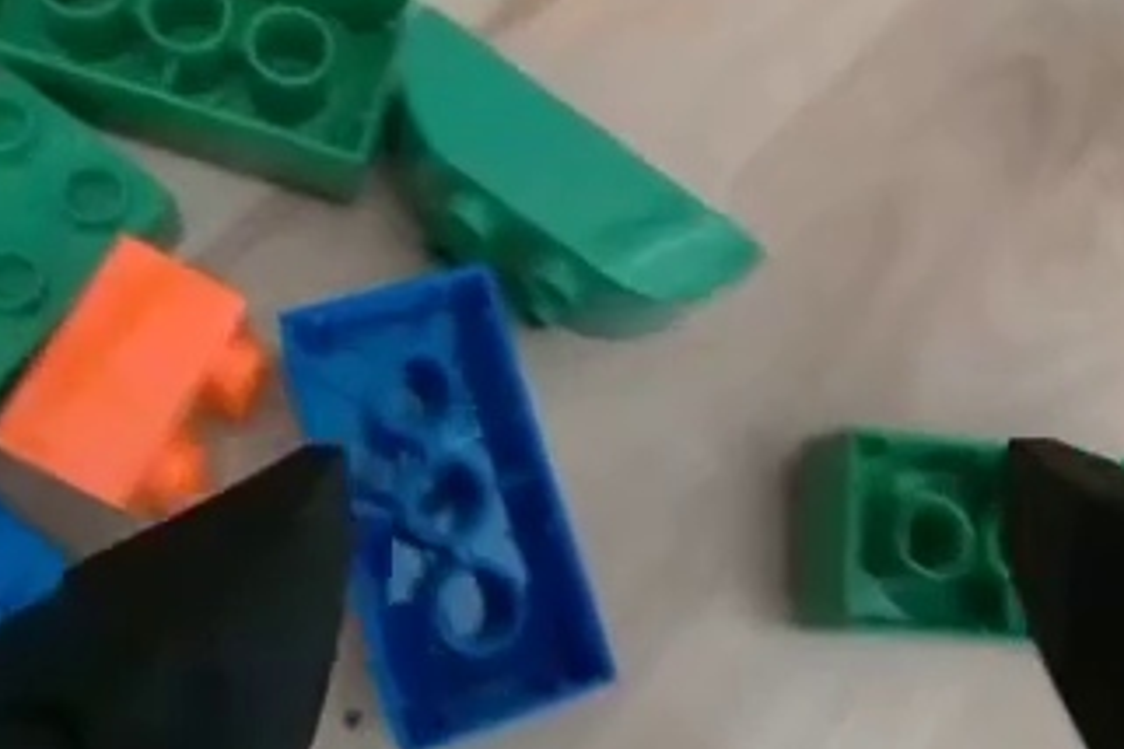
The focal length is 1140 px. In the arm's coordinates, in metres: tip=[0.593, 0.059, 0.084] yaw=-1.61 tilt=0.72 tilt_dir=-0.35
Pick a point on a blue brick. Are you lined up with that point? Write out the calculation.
Blue brick: pixel (470, 586)
Spot straight below the gripper: (536, 536)
Gap right in the picture ≈ -0.009 m
Gap up in the picture ≈ -0.006 m
Picture right, in the arm's axes = (cos(yaw), sin(yaw)) = (cos(-1.61), sin(-1.61)) = (-0.039, -0.999)
Picture up, in the arm's axes = (-sin(yaw), cos(yaw)) = (0.999, -0.039)
Move = gap right × picture right + gap up × picture up = -0.009 × (-0.039, -0.999) + (-0.006) × (0.999, -0.039) = (-0.006, 0.009) m
Target = tip + move = (0.593, 0.059) + (-0.006, 0.009) = (0.587, 0.068) m
Distance to move = √((-0.006)² + 0.009²) = 0.011 m
Lined up (within 0.02 m)? 0.011 < 0.02, so yes
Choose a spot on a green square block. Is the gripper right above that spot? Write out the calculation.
Green square block: pixel (204, 36)
Spot straight below the gripper: (536, 536)
Gap right in the picture ≈ -0.053 m
Gap up in the picture ≈ 0.076 m
Picture right, in the arm's axes = (cos(yaw), sin(yaw)) = (cos(-1.61), sin(-1.61)) = (-0.039, -0.999)
Picture up, in the arm's axes = (-sin(yaw), cos(yaw)) = (0.999, -0.039)
Move = gap right × picture right + gap up × picture up = -0.053 × (-0.039, -0.999) + 0.076 × (0.999, -0.039) = (0.078, 0.050) m
Target = tip + move = (0.593, 0.059) + (0.078, 0.050) = (0.671, 0.109) m
Distance to move = √(0.078² + 0.050²) = 0.093 m
Lined up (within 0.02 m)? 0.093 ≥ 0.02, so no
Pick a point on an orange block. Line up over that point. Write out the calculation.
Orange block: pixel (152, 355)
Spot straight below the gripper: (536, 536)
Gap right in the picture ≈ -0.054 m
Gap up in the picture ≈ 0.021 m
Picture right, in the arm's axes = (cos(yaw), sin(yaw)) = (cos(-1.61), sin(-1.61)) = (-0.039, -0.999)
Picture up, in the arm's axes = (-sin(yaw), cos(yaw)) = (0.999, -0.039)
Move = gap right × picture right + gap up × picture up = -0.054 × (-0.039, -0.999) + 0.021 × (0.999, -0.039) = (0.023, 0.053) m
Target = tip + move = (0.593, 0.059) + (0.023, 0.053) = (0.616, 0.112) m
Distance to move = √(0.023² + 0.053²) = 0.058 m
Lined up before moving (within 0.02 m)? 0.058 ≥ 0.02, so no
